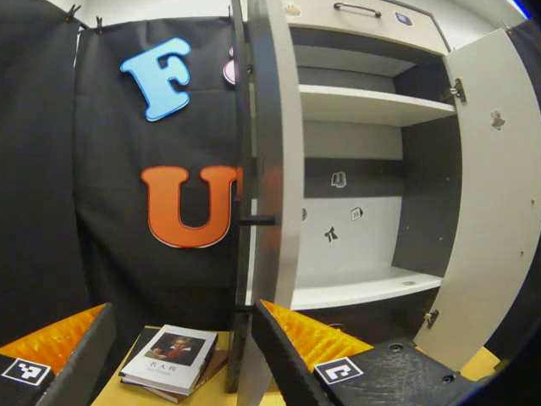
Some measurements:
Input: Work out how far the spot at [214, 214] is from the spot at [42, 265]. Use cm.
Output: ~58.1 centimetres.
Input: Along the viewing direction, how far away is the spot at [50, 186]? Use cm.
Output: ~59.8 centimetres.
Input: What is the distance between the camera and the spot at [317, 248]? Use cm.
Output: ~72.9 centimetres.
Input: How far is the spot at [324, 299] from where the picture was taken? Use cm.
Output: ~50.2 centimetres.
Input: Looking at this photo, what's the depth of the spot at [103, 199]? Use cm.
Output: ~75.4 centimetres.
Input: Along the camera's viewing axis, how much farther is the spot at [207, 266] than the spot at [42, 265]? Use cm.
Output: ~31.2 centimetres.
Input: What is the true 3D distance from the spot at [207, 266] to the spot at [50, 186]? Use cm.
Output: ~59.4 centimetres.
Input: What's the camera depth reading for the spot at [214, 214]? Use cm.
Output: ~86.0 centimetres.
